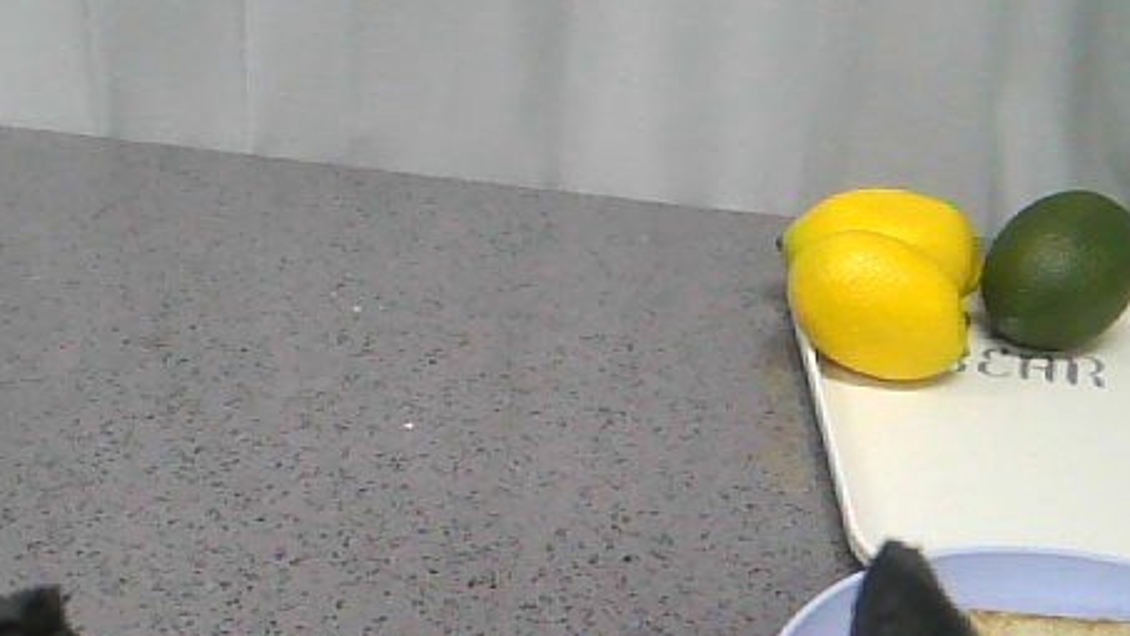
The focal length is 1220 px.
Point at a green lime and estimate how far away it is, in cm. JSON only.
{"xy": [1061, 273], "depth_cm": 54.8}
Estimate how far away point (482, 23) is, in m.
0.678
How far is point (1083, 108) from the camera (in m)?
0.675
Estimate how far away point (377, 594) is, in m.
0.397
